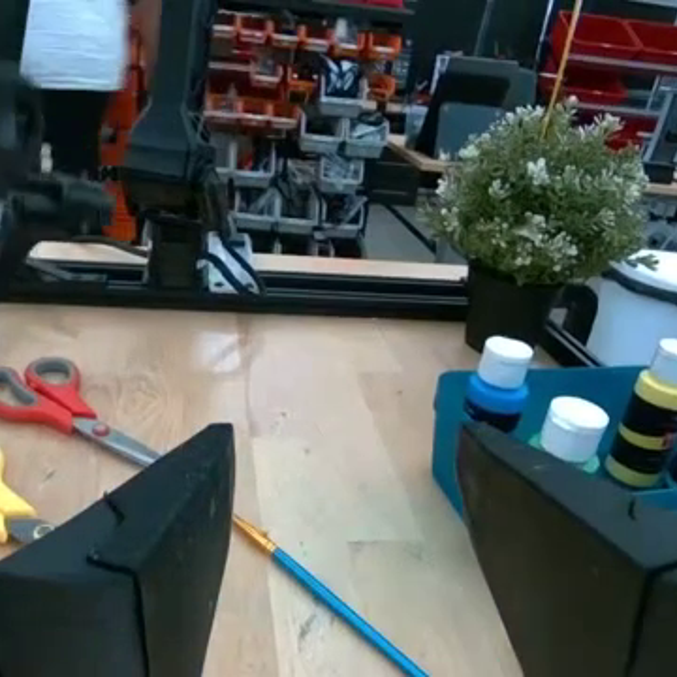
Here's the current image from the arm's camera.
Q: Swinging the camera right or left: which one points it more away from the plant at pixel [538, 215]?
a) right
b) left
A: b
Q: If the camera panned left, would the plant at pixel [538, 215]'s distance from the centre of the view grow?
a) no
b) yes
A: b
